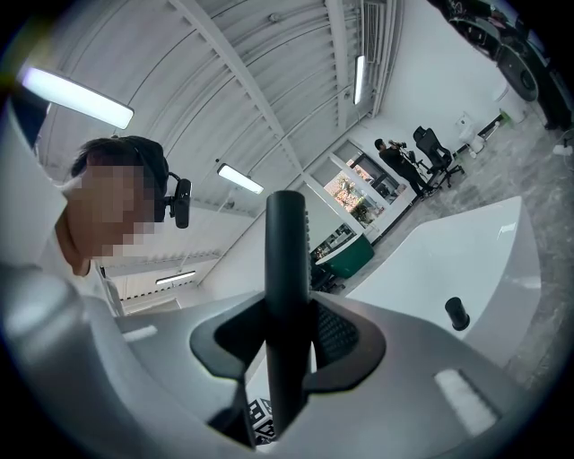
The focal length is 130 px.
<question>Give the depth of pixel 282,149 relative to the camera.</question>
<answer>2.60 m</answer>
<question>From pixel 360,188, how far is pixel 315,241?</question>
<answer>1.88 m</answer>
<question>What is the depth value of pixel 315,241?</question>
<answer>3.60 m</answer>
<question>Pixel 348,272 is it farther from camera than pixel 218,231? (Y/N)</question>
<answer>N</answer>
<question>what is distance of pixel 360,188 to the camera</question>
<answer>3.29 m</answer>
